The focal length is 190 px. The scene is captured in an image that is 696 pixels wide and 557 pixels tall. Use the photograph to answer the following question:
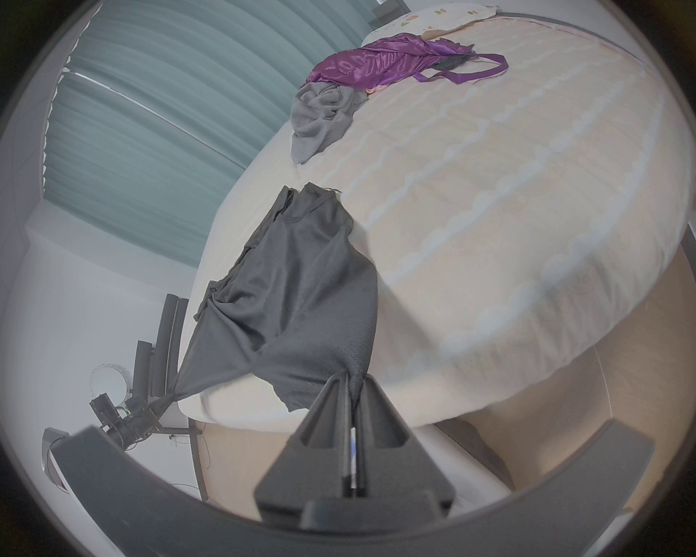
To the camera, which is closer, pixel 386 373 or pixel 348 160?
pixel 386 373

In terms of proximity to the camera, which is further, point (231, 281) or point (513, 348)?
point (231, 281)

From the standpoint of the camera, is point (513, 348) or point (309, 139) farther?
point (309, 139)

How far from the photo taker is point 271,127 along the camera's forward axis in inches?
46.38

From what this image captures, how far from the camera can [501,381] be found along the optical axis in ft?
0.304

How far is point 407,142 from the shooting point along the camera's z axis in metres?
0.208

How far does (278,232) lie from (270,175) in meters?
0.400

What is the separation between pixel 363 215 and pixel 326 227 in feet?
0.167

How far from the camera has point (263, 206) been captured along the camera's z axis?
457 mm

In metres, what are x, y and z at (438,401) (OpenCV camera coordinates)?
(0.067, 0.090, 0.114)

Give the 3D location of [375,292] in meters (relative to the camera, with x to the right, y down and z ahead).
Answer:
(0.024, 0.012, 0.159)

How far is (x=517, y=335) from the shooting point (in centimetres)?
9.3

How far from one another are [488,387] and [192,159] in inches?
81.45

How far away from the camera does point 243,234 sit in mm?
488

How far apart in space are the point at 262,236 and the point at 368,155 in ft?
0.809

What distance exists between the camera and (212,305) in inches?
16.40

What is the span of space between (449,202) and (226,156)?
183.5 centimetres

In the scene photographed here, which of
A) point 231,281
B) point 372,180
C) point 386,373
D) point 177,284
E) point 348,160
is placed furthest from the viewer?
point 177,284

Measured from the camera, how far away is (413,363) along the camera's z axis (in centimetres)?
13.1

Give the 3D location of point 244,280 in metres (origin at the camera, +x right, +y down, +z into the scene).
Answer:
(-0.198, 0.003, 0.334)

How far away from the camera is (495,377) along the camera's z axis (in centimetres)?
9.6

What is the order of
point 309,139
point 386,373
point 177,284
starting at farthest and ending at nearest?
point 177,284
point 309,139
point 386,373

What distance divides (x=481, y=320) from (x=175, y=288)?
111.77 inches
